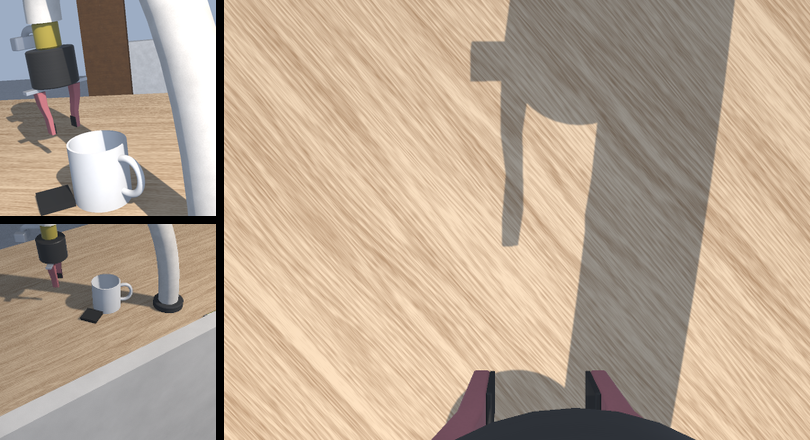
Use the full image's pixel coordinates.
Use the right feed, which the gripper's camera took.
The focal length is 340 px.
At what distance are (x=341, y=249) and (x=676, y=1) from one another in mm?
247

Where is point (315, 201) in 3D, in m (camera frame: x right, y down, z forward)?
(-0.118, -0.011, 0.198)

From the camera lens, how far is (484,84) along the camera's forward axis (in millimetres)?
198

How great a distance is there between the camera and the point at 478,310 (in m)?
0.202

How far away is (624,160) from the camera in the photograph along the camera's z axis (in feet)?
0.659

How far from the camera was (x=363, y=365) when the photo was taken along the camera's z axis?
0.202 m

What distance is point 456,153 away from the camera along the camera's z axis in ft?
0.653

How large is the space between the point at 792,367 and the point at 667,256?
0.104 meters

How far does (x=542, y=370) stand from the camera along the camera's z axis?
204mm

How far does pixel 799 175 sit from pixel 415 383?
0.862 feet

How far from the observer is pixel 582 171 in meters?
0.201

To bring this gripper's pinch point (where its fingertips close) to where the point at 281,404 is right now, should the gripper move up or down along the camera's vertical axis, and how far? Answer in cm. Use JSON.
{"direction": "down", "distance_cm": 3.7}

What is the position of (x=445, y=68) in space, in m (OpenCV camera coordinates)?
(-0.042, -0.088, 0.198)

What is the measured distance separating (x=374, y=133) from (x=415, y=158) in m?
0.028

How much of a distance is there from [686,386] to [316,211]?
246 millimetres

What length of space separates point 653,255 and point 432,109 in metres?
0.157

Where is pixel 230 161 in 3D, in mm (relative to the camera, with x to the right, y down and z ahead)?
(-168, -34, 197)

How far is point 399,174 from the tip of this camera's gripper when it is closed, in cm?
13.9

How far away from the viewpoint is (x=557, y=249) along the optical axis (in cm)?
20.2

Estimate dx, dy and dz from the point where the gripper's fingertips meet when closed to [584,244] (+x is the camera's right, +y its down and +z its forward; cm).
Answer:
(3.0, -5.8, 5.8)

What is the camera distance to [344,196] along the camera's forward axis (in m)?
0.199

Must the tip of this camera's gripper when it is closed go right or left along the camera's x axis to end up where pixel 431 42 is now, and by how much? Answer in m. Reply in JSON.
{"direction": "left", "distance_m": 0.060}
